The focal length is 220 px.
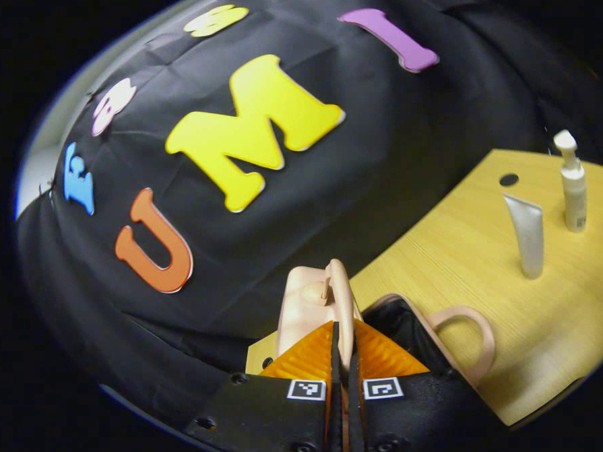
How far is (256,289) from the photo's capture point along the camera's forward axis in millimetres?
518

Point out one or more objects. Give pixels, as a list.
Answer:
- suitcase [309, 305]
- tube [527, 235]
- worktop [562, 320]

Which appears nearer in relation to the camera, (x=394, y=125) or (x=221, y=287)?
(x=394, y=125)

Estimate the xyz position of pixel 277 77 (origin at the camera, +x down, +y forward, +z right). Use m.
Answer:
(-0.329, 0.326, -0.069)

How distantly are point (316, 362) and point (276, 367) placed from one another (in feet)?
0.063

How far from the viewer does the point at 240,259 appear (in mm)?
479

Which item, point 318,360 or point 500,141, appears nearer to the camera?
point 318,360

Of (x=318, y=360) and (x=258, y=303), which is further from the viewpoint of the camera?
(x=258, y=303)

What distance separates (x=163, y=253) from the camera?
1.537ft

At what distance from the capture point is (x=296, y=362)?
0.083 m

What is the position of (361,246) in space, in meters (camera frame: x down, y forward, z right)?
(0.054, 0.484, 0.140)

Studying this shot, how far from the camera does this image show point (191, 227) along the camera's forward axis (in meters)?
0.442

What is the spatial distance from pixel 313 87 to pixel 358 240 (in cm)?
39.3

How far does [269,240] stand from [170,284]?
0.354 metres

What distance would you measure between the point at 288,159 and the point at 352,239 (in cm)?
24.3

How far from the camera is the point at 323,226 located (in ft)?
1.493

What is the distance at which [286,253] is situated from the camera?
47.5 cm

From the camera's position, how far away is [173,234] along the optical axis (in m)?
0.448
